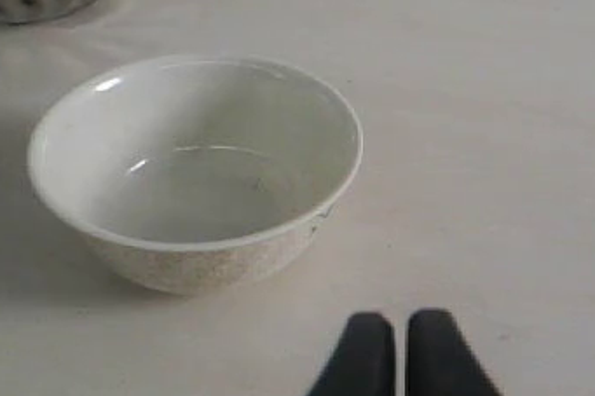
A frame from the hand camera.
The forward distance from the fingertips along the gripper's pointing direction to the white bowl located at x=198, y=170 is 10.6 inches.
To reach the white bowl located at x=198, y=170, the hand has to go left.
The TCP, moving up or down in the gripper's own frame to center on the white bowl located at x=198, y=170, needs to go 3.1 inches down.
